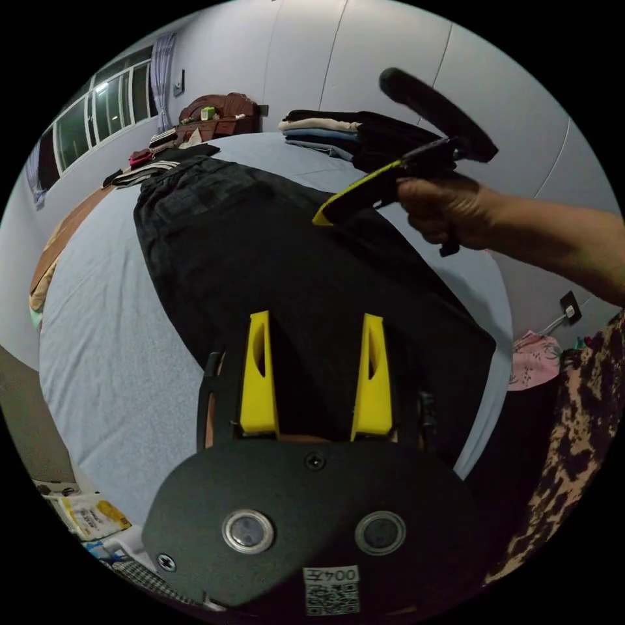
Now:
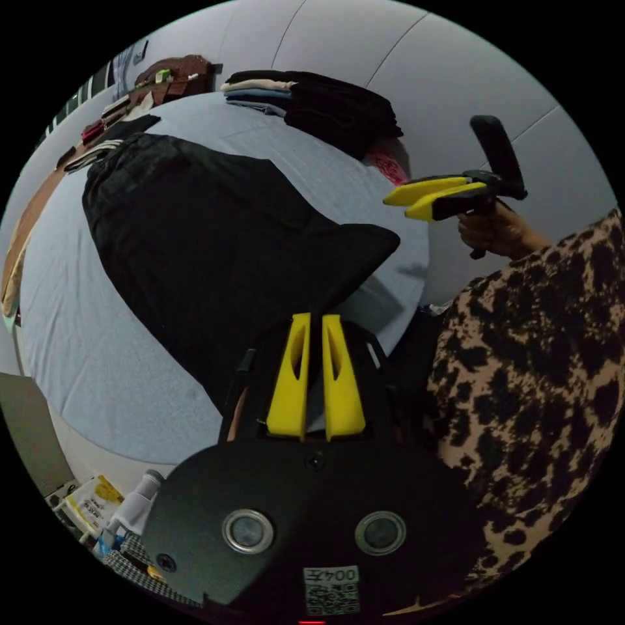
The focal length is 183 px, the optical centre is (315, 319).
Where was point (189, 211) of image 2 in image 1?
[290, 249]
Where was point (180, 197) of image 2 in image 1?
[273, 230]
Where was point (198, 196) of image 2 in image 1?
[298, 232]
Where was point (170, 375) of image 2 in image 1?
hidden
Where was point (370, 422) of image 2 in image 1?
on the gripper
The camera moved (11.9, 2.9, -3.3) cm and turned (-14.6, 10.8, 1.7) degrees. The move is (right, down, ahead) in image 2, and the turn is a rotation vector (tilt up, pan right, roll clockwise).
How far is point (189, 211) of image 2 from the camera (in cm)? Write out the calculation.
Match in image 1: (290, 249)
Lens distortion: too large to triangulate
Depth ≈ 20.7 cm
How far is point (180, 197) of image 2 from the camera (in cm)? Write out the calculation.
Match in image 1: (273, 230)
Lens distortion: too large to triangulate
Depth ≈ 20.3 cm
